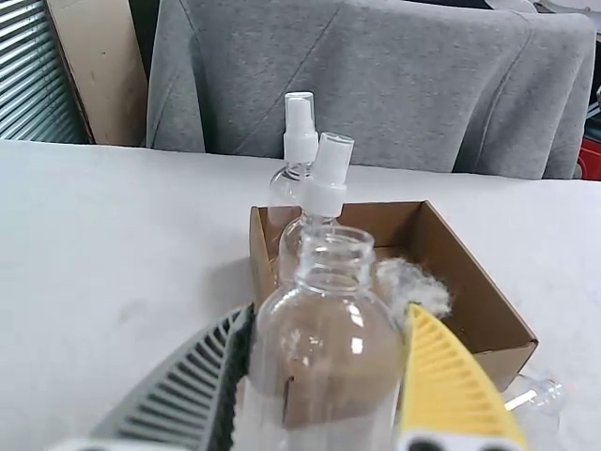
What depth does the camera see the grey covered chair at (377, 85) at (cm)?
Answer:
44.4cm
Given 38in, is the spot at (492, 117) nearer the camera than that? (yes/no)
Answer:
yes
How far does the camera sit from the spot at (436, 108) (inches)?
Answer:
18.2in
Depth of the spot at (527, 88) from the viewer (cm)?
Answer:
48.3cm
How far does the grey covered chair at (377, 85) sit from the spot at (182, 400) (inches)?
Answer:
16.4in
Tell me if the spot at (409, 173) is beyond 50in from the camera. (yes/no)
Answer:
no
